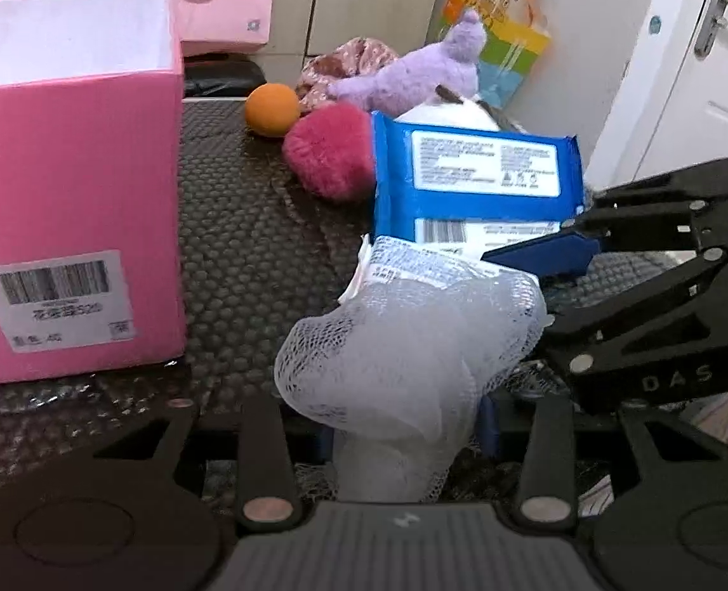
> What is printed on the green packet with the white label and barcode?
The packet is blue, not green; its white labels carry small text and a barcode.
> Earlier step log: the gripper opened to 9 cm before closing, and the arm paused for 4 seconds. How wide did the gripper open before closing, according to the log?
According to the log, it opened to 9 cm.
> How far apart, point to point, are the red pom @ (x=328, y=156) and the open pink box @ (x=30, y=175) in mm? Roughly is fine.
Around 182 millimetres.
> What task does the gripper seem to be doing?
It seems to be picking up or moving a white mesh item among the things on the table.
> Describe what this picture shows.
A black gripper holds a white mesh item over a table covered in dark bubble wrap, with a pink box, a blue packet, a fluffy ball and a soft toy around it.
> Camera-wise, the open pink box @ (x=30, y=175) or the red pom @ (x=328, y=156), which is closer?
Should be the open pink box.
